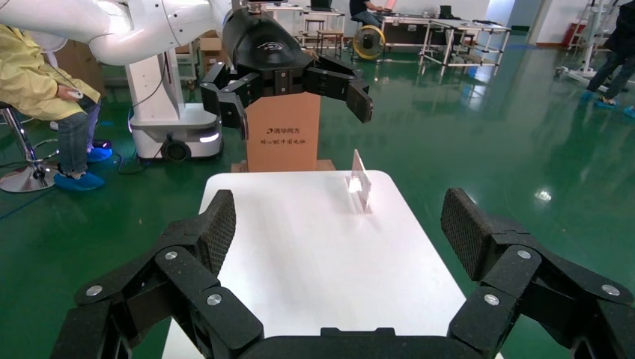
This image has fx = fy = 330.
Find the depth of the brown carton near x=284, y=134. Answer in m. Reply in plain English.
The brown carton near x=284, y=134 is at a depth of 1.55 meters.

i need the depth for the spot at pixel x=116, y=114
Answer in m. Reply in plain English.
The distance between the lens and the spot at pixel x=116, y=114 is 3.31 meters.

Estimate the camera's range to the spot at pixel x=314, y=313. Answer in m. Reply in plain English.
Looking through the camera, the spot at pixel x=314, y=313 is about 0.60 meters away.

what is distance of the spot at pixel x=269, y=115 to the camera
Answer in m. Reply in plain English.
By my estimate, the spot at pixel x=269, y=115 is 1.49 meters from the camera.

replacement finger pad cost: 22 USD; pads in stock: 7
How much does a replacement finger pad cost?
22 USD

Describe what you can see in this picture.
A white table with a small clear upright piece on it stands on a shiny green floor, with black gripper fingers in the foreground, a white robot arm with a black gripper across from it, a brown cardboard box behind the table, and people seated in the background.

